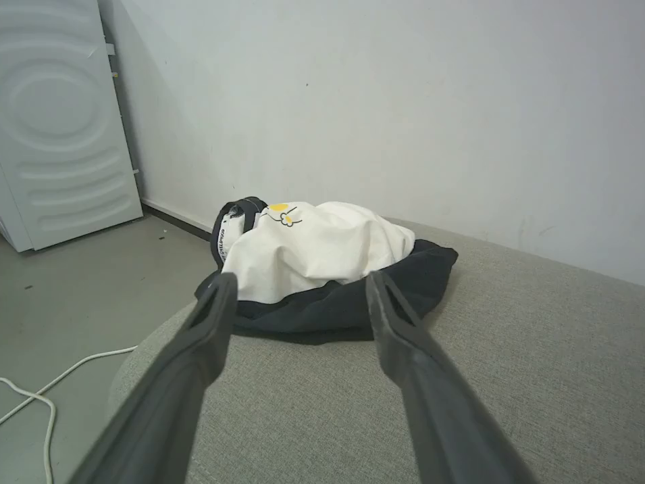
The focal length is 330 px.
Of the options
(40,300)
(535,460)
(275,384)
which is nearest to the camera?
(535,460)

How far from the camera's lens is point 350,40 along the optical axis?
0.678 m

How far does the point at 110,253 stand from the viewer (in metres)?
1.300

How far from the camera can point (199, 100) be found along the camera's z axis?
3.426ft

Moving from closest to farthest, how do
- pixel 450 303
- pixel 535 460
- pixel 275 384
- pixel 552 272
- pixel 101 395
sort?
pixel 535 460 → pixel 275 384 → pixel 450 303 → pixel 552 272 → pixel 101 395

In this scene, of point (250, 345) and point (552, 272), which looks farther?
point (552, 272)

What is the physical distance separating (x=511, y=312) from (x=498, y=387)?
0.338ft

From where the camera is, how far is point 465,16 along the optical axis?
548 millimetres

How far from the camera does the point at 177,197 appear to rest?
1.377 metres

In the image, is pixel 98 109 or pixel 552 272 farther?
pixel 98 109

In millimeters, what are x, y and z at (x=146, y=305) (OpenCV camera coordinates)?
(-540, 196, 1010)

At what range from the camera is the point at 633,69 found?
1.481ft

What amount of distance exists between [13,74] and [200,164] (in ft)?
2.057

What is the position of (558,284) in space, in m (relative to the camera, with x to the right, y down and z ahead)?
(0.281, 0.052, 0.400)

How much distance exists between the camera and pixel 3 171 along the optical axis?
41.26 inches

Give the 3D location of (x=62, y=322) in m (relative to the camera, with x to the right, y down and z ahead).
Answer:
(-0.753, 0.233, 0.931)

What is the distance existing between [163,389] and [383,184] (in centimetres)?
74.7

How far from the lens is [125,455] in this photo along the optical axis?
5.2 centimetres

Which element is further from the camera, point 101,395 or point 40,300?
point 40,300

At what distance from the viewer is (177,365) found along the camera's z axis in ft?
0.228

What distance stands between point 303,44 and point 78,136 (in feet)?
3.167

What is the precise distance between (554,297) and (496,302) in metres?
0.072

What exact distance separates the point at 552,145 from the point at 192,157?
3.536 feet
